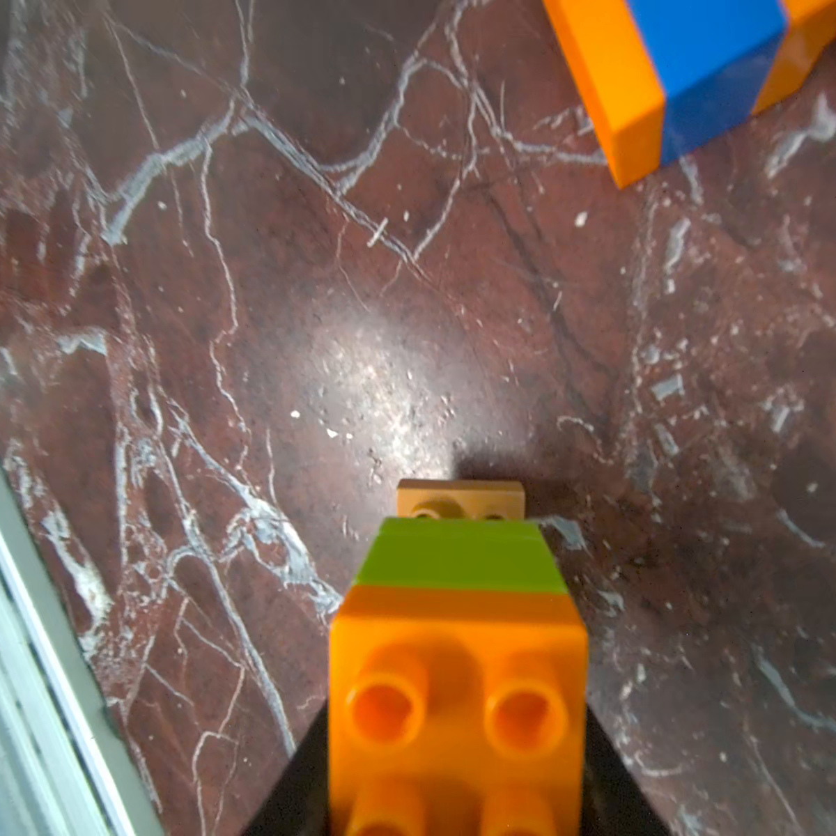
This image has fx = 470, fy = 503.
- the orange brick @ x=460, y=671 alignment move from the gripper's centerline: Right 1 millimetre, up 35 millimetres.
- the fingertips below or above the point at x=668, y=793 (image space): Above.
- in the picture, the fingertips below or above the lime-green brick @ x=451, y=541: Below.
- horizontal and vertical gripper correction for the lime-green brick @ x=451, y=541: Left 1 millimetre, up 32 millimetres.
